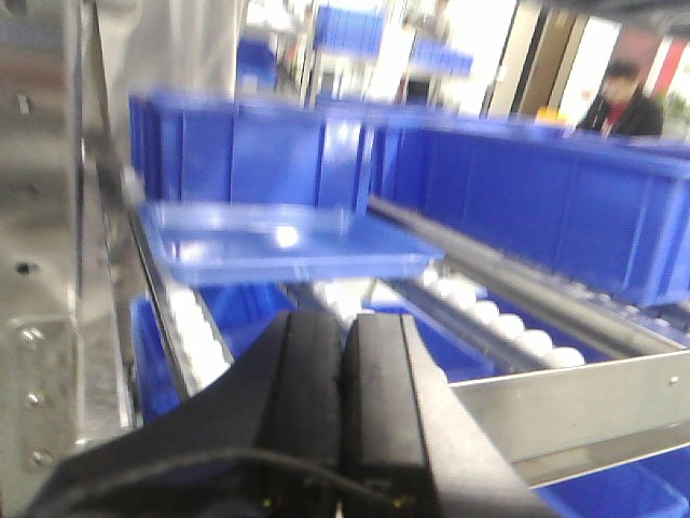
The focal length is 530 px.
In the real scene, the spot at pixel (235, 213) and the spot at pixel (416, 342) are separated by 66 cm, point to point.
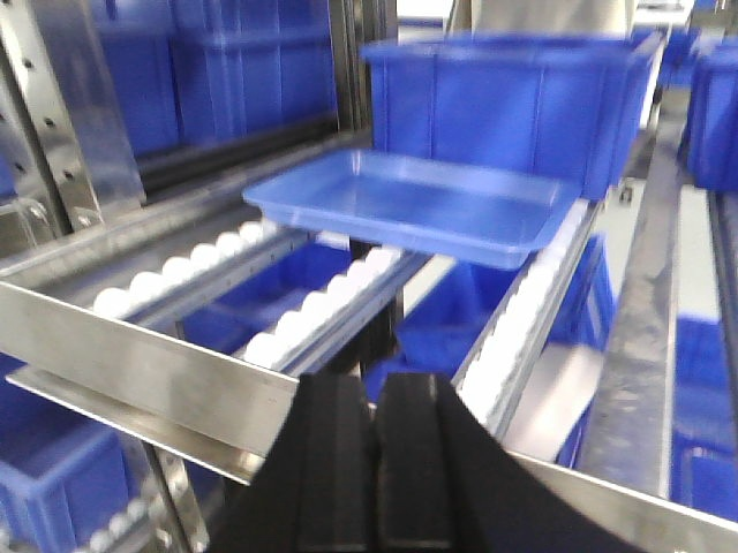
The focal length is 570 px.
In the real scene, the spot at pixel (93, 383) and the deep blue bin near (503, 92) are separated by 52 cm, point to point.
